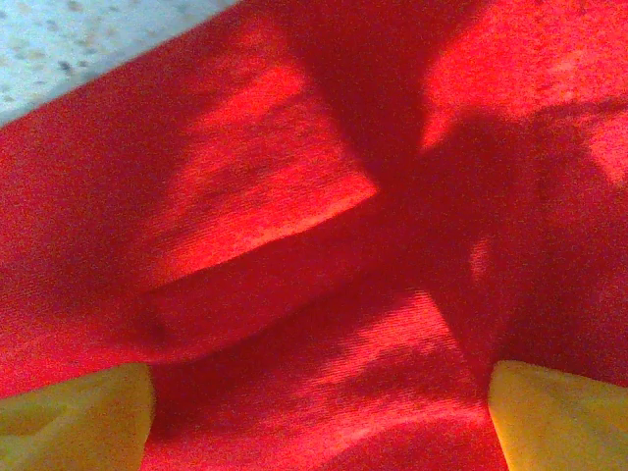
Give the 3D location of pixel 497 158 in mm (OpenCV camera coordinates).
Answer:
(39, -17, 82)

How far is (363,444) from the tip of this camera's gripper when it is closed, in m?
0.02

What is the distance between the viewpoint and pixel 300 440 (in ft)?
0.31

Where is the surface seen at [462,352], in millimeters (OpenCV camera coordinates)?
(34, 26, 88)

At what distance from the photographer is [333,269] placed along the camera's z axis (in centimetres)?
8.8

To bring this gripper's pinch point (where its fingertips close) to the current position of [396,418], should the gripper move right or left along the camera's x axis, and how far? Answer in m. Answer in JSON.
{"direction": "right", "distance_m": 0.018}

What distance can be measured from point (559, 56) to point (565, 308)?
0.190ft

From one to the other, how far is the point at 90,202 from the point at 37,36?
0.04 meters

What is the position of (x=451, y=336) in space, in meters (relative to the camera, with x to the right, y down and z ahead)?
(0.031, 0.022, 0.087)

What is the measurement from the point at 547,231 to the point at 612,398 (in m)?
0.04

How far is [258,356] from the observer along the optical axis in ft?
0.30

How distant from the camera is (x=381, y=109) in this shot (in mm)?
82

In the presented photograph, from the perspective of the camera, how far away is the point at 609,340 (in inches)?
3.65

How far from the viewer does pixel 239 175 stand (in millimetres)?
86

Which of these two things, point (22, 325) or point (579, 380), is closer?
point (579, 380)

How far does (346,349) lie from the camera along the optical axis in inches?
3.49

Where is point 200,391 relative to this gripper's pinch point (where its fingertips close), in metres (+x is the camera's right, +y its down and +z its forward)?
(-0.029, 0.002, 0.000)

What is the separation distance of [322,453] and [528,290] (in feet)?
0.21

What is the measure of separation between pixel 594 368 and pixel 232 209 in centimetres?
9.7

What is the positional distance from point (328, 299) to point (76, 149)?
71 mm

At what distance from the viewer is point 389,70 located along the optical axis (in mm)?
84

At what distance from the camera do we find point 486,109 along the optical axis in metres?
0.08
